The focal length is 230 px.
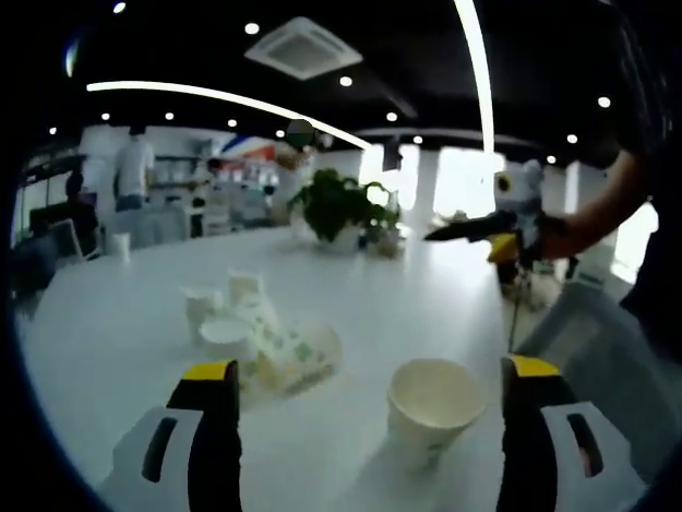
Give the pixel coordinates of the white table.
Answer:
[122, 356]

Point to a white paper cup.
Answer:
(433, 403)

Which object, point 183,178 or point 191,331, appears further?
point 183,178

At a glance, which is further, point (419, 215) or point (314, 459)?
point (419, 215)

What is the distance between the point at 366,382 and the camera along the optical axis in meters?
0.243

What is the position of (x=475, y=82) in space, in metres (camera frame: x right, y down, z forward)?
(1.766, -2.440, 2.131)

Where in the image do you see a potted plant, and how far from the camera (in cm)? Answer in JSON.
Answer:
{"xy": [341, 207], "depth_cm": 75.9}

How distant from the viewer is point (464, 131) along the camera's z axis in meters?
3.566

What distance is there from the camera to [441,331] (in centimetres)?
35.6

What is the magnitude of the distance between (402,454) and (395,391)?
8.0cm

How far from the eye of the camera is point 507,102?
2.221m

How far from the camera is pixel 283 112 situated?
3.537 m

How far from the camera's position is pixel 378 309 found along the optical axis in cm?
43.4

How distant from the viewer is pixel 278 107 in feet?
10.962

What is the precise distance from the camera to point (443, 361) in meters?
0.162

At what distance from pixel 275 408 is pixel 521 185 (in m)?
0.402

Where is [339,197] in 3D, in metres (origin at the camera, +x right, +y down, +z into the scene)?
(-0.005, -0.191, 0.740)

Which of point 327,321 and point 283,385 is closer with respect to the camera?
point 283,385

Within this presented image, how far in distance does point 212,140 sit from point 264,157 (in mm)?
1488

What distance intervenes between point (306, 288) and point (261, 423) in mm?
348
